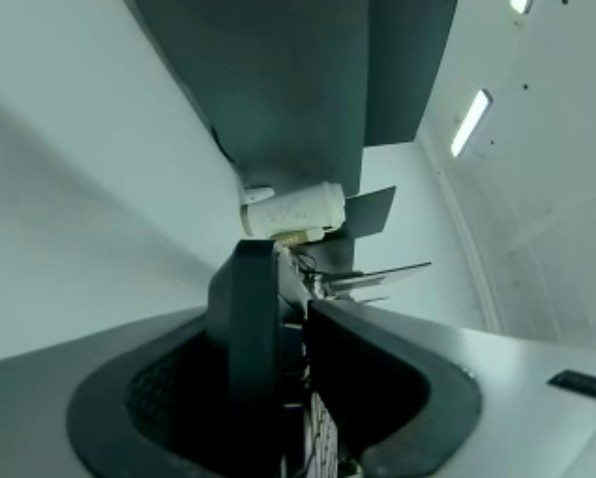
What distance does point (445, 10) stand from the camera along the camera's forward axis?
0.361m

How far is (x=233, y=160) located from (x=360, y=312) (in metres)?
0.473

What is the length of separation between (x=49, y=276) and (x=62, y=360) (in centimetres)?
11.2

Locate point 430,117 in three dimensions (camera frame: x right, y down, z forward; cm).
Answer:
(247.2, -210.3, 464.7)

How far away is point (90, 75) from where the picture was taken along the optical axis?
0.516 ft

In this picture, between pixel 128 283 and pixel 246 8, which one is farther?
pixel 246 8

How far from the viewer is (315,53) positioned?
293 mm

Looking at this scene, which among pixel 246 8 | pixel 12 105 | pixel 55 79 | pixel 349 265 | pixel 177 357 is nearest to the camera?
pixel 177 357

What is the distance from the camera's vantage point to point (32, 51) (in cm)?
10.2

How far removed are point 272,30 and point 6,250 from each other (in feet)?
1.022

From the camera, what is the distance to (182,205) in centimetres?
30.3

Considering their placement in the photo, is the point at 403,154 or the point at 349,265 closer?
the point at 349,265

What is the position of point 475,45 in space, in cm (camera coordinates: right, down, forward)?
(237.2, -230.0, 280.2)

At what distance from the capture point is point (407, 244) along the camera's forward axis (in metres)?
4.295

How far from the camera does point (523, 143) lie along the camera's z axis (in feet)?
9.737

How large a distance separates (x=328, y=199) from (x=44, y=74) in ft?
1.478

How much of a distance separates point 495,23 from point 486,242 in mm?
3118

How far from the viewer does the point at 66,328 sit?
5.29 inches

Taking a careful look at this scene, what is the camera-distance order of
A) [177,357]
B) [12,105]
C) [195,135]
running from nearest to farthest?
[177,357] < [12,105] < [195,135]

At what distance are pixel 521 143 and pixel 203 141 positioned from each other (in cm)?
407.8

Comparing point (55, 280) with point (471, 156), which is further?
point (471, 156)

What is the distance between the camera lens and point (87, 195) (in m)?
0.159

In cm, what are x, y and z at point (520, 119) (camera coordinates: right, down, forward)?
(279.1, -129.8, 285.2)
